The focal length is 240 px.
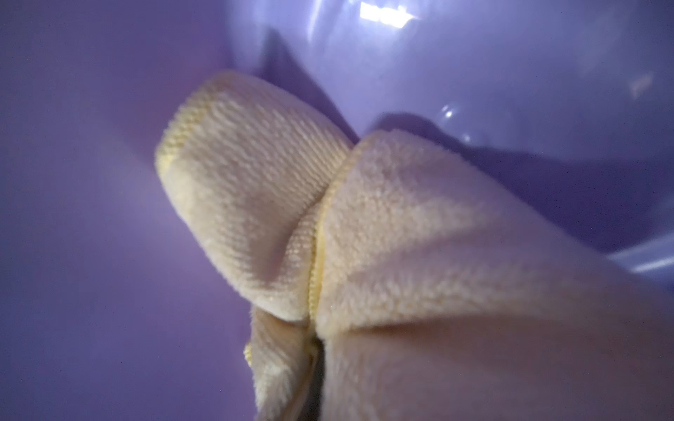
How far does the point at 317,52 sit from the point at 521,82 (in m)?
0.065

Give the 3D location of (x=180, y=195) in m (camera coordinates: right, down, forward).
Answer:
(-0.043, -0.004, 0.064)

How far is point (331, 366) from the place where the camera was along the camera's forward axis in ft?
0.221

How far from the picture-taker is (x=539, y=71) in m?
0.069

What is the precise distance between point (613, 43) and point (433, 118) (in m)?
0.046

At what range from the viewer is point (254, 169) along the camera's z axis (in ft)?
0.213

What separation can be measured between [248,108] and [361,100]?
39 millimetres

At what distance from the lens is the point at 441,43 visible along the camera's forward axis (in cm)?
7.2

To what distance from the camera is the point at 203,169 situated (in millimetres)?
61

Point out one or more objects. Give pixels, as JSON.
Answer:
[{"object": "pale yellow cloth", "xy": [401, 225]}]

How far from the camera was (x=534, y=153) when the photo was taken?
3.05 inches

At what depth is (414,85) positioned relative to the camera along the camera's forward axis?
0.256 ft

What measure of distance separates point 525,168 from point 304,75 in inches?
3.20

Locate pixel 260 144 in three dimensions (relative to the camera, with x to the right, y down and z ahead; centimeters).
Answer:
(-2.1, -1.7, 6.5)

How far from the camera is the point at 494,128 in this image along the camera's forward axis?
7.7 cm
